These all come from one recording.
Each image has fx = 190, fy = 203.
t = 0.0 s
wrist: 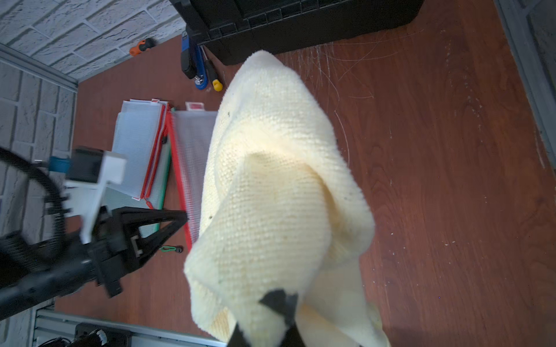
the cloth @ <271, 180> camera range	84 mm
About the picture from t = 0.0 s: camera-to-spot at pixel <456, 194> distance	291 mm
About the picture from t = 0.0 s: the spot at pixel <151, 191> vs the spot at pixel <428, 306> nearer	the spot at pixel <428, 306>
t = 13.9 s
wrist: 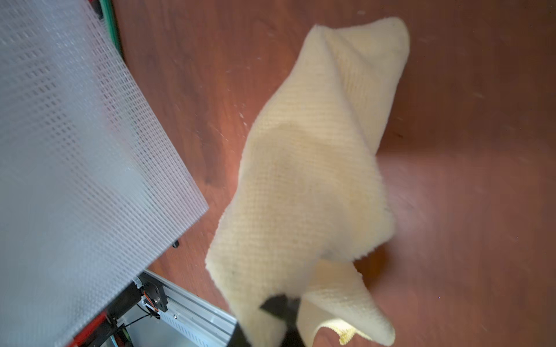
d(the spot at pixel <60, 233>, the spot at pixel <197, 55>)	173 mm
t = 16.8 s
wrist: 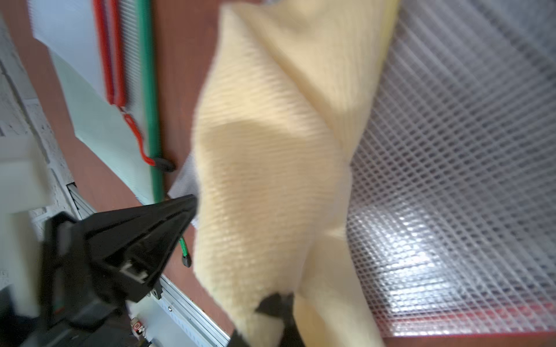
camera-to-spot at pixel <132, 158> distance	230 mm
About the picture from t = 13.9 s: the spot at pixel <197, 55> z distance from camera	184 mm
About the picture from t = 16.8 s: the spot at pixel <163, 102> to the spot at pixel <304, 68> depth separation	90 mm
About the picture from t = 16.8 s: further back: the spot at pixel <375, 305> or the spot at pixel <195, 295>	the spot at pixel <195, 295>
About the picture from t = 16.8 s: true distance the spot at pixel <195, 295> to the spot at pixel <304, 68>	326 mm
